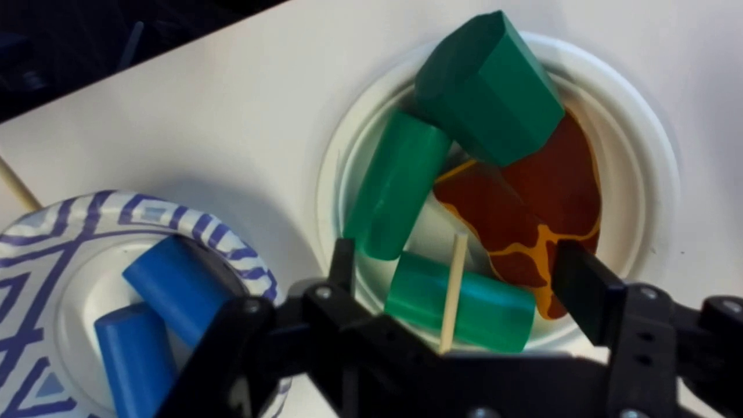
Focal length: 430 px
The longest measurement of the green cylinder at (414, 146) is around 0.061 m.
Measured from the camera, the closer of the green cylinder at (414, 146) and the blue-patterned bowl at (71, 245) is the green cylinder.
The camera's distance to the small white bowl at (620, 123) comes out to 0.176 m.
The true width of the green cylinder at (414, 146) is 0.028 m.
